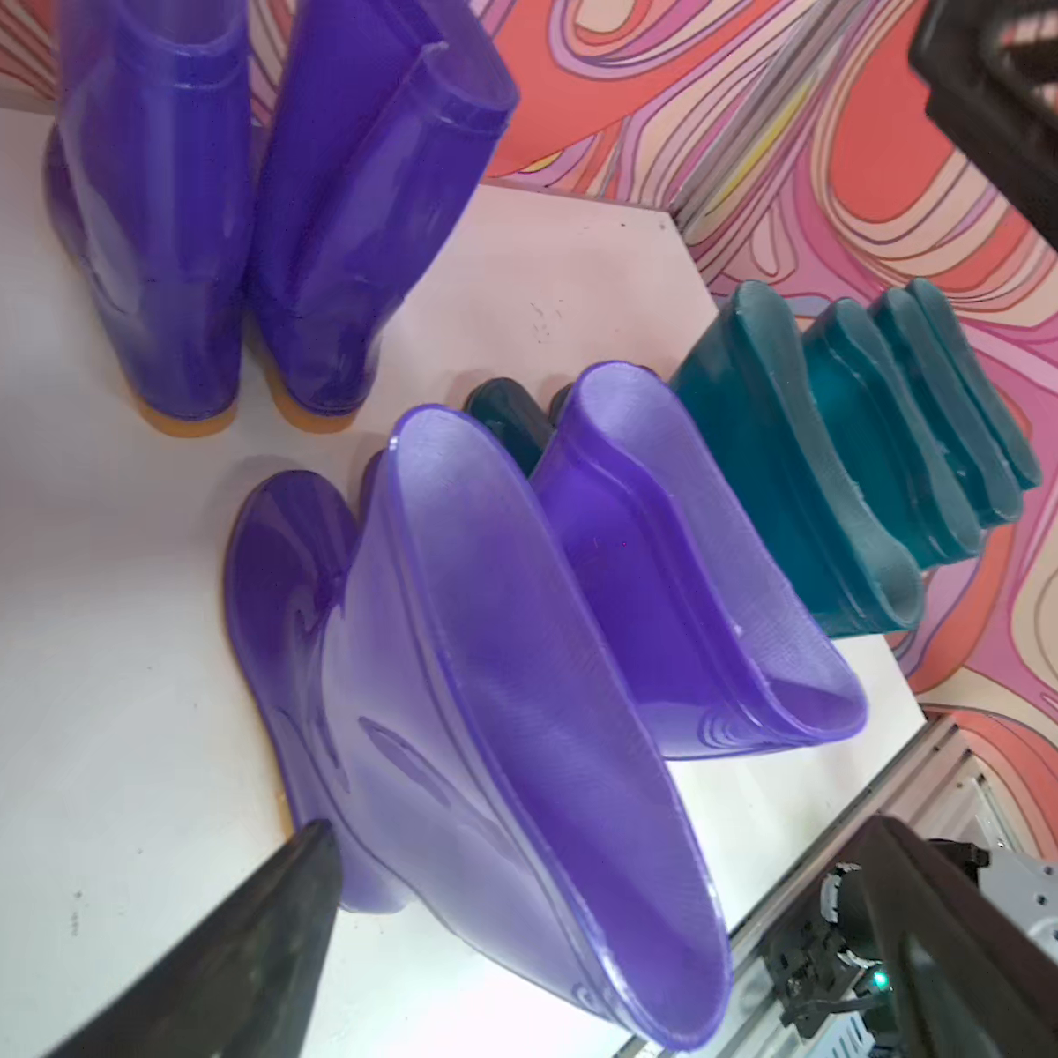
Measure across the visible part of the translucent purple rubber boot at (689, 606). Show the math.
Real size ≈ 14.0 cm
Edges: (563, 408), (780, 749)
Size in pixels = sqrt((780 - 563)^2 + (749 - 408)^2) = 404 px
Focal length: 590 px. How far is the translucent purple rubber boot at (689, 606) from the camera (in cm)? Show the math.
Depth = focal length * real size / size in pixels = 590 * 14.0 / 404 = 20.4 cm
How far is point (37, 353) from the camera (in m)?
0.36
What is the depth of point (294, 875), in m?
0.08
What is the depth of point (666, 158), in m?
0.78
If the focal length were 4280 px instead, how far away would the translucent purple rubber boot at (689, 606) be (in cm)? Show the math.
Depth = focal length * real size / size in pixels = 4280 * 14.0 / 404 = 148.3 cm
